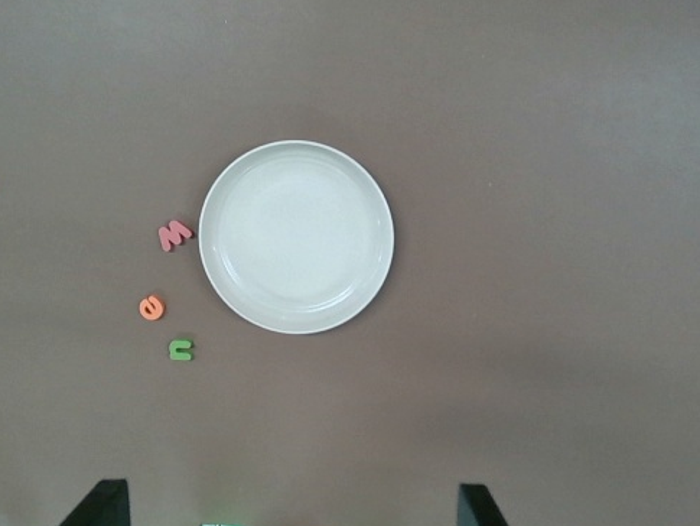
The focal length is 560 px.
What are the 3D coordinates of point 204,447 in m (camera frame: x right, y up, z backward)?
(-0.173, -0.218, -0.646)

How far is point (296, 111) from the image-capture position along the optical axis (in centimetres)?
56.7

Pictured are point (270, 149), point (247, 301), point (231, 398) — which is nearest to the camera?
point (270, 149)

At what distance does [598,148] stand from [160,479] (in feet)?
2.017

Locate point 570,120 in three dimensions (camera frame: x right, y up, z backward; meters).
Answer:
(0.220, 0.141, -0.569)

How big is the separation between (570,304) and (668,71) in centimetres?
24.7

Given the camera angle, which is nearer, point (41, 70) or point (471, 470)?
point (41, 70)

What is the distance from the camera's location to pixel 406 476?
65.2 centimetres

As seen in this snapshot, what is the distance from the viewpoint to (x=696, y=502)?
2.157 ft

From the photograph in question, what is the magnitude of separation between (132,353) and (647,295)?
57.2 cm

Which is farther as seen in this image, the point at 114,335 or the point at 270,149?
the point at 114,335

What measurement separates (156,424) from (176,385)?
0.057 metres

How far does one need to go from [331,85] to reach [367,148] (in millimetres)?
70

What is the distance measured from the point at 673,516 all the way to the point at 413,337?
0.392 m

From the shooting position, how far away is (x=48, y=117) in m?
0.568

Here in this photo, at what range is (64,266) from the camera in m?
0.601

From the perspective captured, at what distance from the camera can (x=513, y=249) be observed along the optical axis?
1.955 ft

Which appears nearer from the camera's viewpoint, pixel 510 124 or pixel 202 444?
pixel 510 124

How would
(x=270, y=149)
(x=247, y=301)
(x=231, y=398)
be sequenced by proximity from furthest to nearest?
1. (x=231, y=398)
2. (x=247, y=301)
3. (x=270, y=149)

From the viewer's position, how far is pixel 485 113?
0.568 meters

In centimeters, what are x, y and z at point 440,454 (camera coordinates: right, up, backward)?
(10.6, -22.4, -64.6)

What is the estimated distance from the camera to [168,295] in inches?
23.92

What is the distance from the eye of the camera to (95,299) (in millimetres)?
609
